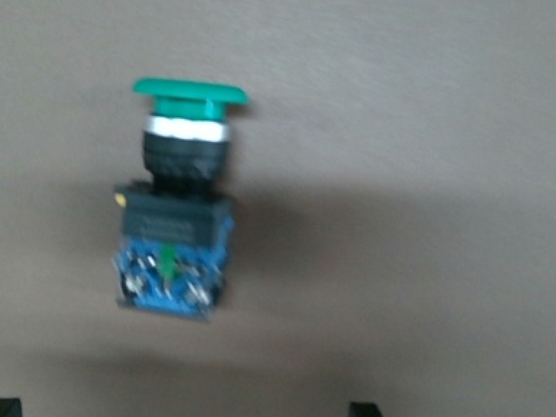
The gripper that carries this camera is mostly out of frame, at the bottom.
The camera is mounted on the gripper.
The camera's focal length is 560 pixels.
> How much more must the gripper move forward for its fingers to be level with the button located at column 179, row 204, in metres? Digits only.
0.025
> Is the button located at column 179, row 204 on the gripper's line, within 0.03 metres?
No
